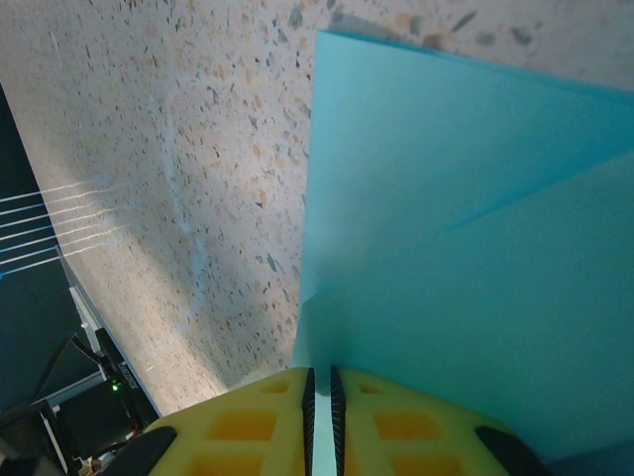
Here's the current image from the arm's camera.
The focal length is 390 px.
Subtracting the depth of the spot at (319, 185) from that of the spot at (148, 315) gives 0.17 meters.
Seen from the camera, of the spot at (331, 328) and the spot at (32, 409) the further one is the spot at (32, 409).
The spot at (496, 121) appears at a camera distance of 0.05 meters.
